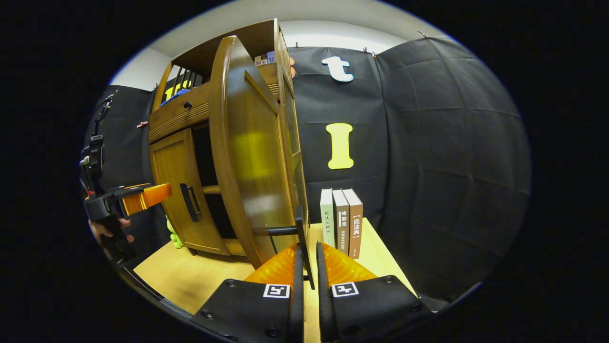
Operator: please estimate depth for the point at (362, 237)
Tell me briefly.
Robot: 61.6 centimeters.
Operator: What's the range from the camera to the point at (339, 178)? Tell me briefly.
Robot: 92.2 centimeters or so.
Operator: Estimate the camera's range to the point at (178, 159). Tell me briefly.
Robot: About 36.3 centimeters from the camera.
